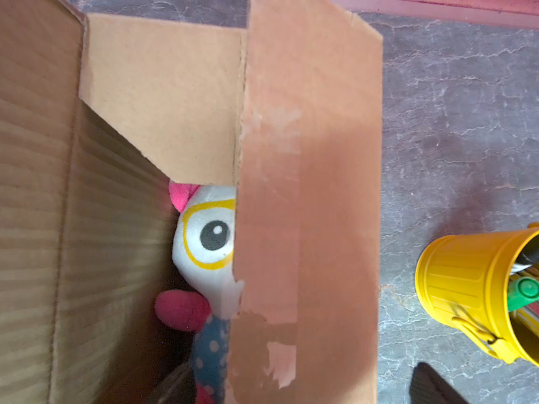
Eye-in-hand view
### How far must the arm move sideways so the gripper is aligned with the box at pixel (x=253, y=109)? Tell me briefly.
Just about 1.4 centimetres to the left.

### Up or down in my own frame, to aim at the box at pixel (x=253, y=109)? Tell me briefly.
Up, as the camera sees it.

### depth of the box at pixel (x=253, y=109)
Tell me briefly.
Roughly 8.7 centimetres.

